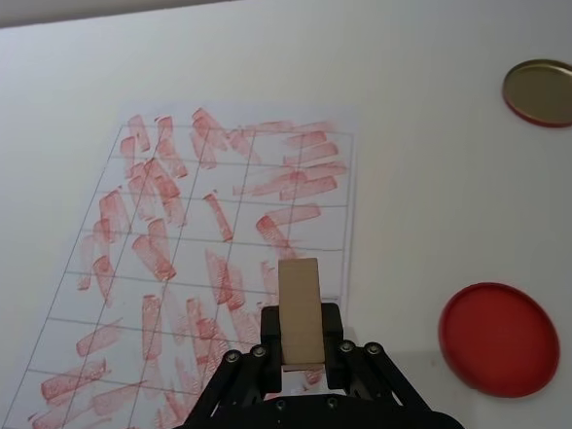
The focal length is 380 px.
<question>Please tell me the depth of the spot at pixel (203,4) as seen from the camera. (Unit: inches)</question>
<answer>15.3 inches</answer>
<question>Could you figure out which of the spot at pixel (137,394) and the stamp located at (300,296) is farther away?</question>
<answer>the spot at pixel (137,394)</answer>
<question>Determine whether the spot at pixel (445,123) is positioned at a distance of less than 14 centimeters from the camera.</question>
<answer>nope</answer>
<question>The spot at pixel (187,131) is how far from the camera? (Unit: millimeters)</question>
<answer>313 millimeters</answer>
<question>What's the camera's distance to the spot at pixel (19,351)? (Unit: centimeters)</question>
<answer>25.3 centimeters</answer>
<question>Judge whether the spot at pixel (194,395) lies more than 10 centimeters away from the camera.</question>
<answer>yep</answer>
